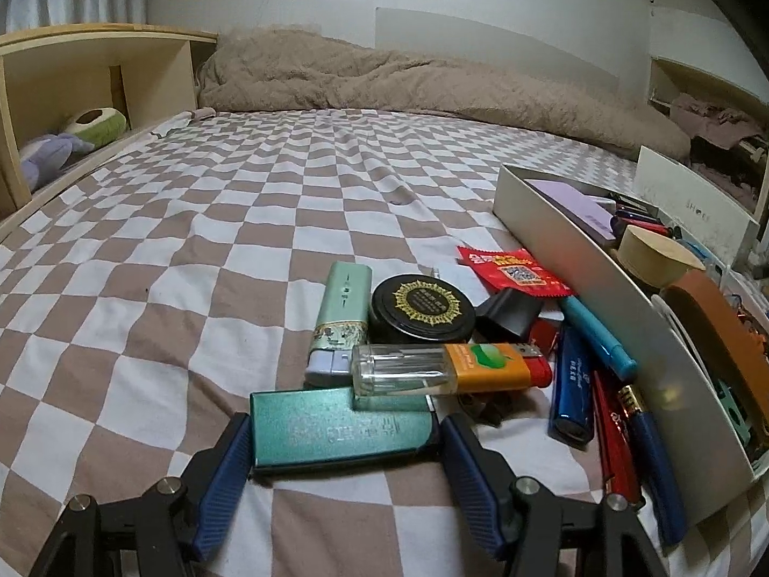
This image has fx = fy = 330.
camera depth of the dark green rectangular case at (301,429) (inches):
4.1
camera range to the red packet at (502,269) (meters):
0.187
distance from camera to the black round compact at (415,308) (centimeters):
14.2
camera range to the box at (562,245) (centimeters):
18.0
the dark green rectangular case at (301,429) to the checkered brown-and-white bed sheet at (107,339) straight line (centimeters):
11.3
